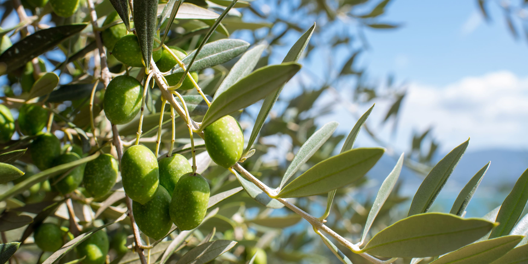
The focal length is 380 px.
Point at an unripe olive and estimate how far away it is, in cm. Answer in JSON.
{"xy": [140, 173], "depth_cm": 14.2}
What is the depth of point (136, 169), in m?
0.143
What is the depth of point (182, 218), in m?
0.146
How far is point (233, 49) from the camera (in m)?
0.181
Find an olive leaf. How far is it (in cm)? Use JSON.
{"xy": [426, 236], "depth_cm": 13.0}
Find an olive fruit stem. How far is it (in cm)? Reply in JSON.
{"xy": [143, 107], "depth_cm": 15.5}
